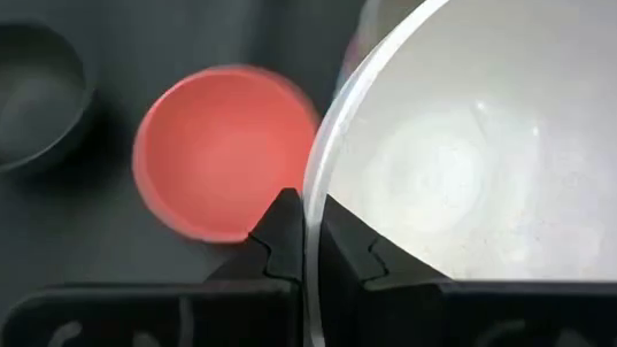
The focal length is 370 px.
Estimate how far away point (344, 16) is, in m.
0.46
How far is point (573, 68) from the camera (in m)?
0.13
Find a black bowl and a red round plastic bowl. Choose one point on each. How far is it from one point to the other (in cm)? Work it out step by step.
Black bowl: at (2, 87), depth ≈ 35.7 cm
Red round plastic bowl: at (229, 126), depth ≈ 36.4 cm
Difference in the image plane ≈ 22.3 cm
Depth difference = 36.4 - 35.7 = 0.7 cm
Distance = √(difference in the image plane² + depth difference²) = √(22.3² + 0.7²) = 22.3 cm
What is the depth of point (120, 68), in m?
0.41
